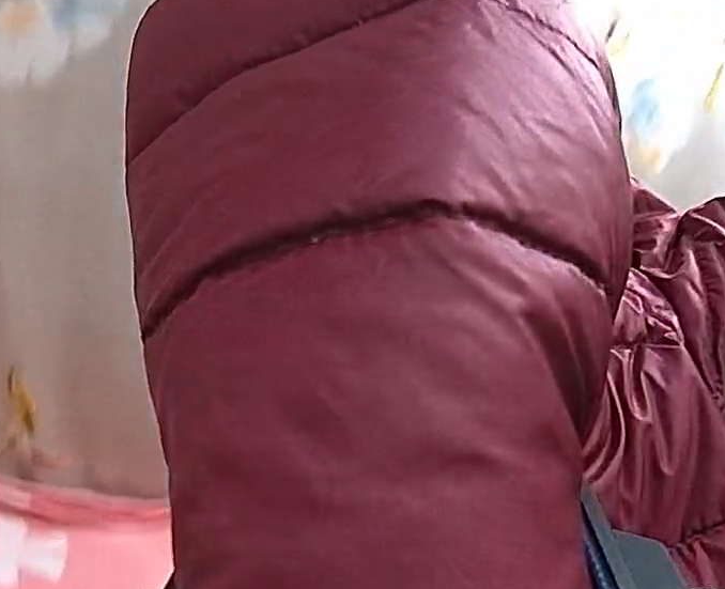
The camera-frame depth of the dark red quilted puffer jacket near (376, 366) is 76 mm.
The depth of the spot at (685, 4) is 684 mm.
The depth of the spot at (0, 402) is 572 mm.
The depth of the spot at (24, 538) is 575 mm.
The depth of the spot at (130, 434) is 622 mm.
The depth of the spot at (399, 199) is 84 mm.
